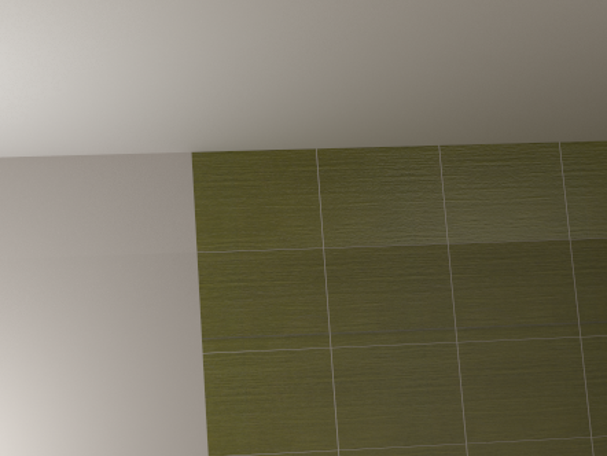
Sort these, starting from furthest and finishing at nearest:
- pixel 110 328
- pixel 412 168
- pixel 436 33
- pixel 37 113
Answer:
pixel 412 168, pixel 110 328, pixel 37 113, pixel 436 33

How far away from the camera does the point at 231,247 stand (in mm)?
4960

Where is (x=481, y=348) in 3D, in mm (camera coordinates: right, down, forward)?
(725, 492, 4994)

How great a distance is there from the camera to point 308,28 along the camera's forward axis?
3.97m

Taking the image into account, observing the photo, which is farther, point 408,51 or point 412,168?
point 412,168

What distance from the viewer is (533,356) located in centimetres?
502

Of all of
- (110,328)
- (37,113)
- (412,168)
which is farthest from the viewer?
(412,168)

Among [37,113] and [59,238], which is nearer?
[37,113]

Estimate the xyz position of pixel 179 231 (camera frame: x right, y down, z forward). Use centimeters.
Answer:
(-51, 1, 495)

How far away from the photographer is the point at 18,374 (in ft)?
15.4

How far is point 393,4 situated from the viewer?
3.86 metres

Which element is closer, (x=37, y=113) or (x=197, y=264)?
(x=37, y=113)

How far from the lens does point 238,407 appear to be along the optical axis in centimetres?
479

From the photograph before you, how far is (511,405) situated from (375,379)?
0.57 meters

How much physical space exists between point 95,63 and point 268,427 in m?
1.60

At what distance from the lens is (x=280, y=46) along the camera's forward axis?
409cm

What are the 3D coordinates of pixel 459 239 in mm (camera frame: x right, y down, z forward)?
(644, 52, 5107)

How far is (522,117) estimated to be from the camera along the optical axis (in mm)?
4949

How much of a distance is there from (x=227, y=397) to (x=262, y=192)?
862 mm

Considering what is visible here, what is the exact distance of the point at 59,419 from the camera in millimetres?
4674

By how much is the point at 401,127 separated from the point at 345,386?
1061 millimetres

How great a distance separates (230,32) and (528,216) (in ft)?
5.87

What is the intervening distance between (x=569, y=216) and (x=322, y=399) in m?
1.32
